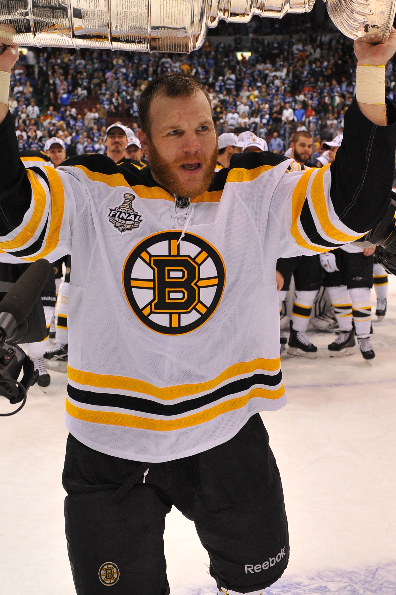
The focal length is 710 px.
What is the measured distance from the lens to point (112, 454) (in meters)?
1.92

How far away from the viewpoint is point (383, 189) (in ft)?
5.75

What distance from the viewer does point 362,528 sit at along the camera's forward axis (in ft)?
11.1

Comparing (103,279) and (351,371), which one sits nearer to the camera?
(103,279)

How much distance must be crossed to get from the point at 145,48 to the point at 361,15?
47 cm

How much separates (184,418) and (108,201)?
628 millimetres

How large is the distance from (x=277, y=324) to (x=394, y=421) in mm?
2849

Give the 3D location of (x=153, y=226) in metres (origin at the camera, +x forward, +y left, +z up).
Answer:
(1.92, 0.12, 0.19)

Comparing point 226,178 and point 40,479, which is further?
point 40,479

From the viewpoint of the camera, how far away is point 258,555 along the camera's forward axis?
7.07 ft

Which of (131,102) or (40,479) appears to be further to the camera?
(131,102)

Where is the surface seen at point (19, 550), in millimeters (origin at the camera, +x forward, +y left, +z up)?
(3142, 767, -1079)

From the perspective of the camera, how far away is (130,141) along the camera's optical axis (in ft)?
20.4

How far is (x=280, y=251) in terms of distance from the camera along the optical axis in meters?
2.08

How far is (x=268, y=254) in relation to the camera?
2.04m

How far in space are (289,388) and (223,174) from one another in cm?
343

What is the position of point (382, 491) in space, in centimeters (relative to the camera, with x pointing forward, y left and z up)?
(372, -94, -98)

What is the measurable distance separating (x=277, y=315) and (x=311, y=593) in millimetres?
1431

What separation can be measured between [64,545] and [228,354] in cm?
165

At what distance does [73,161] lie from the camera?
202 centimetres

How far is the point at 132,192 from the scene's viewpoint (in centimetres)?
194

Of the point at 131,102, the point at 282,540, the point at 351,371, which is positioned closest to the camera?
the point at 282,540

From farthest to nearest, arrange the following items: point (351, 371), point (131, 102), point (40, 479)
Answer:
point (131, 102) > point (351, 371) > point (40, 479)
